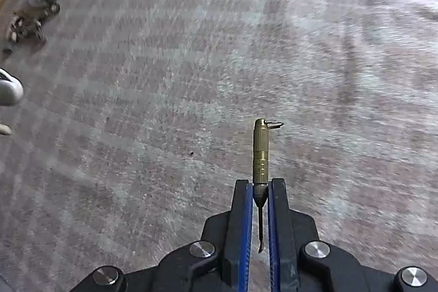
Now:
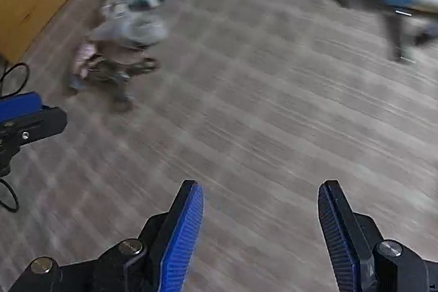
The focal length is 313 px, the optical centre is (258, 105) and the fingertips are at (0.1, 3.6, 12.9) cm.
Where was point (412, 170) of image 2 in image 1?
out of view
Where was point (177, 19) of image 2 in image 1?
out of view
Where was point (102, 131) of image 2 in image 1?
[26, 68]
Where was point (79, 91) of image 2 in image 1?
[12, 51]
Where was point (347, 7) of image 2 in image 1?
out of view
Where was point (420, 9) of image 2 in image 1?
out of view
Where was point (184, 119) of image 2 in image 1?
[76, 32]
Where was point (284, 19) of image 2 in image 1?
out of view
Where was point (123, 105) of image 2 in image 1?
[39, 45]
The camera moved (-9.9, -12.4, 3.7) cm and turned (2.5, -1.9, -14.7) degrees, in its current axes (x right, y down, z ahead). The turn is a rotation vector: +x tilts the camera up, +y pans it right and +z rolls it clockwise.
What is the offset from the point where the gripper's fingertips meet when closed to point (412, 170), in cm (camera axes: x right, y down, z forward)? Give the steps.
Match in image 1: out of view, so can't triangulate
Depth: about 21.0 cm
Right of the camera: about 11.6 cm
Down from the camera: about 4.8 cm
Offset = (right, down, depth) - fingertips = (11.6, 4.8, 21.0) - (0.1, 3.6, 12.9) = (11.5, 1.2, 8.1) cm
Between the fingers? no
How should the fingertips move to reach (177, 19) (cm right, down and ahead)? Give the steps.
Match in image 1: out of view, so can't triangulate
Depth: about 32.1 cm
Right of the camera: about -8.7 cm
Down from the camera: about -9.4 cm
Offset = (right, down, depth) - fingertips = (-8.7, -9.4, 32.1) - (0.1, 3.6, 12.9) = (-8.8, -13.0, 19.2) cm
Between the fingers? no
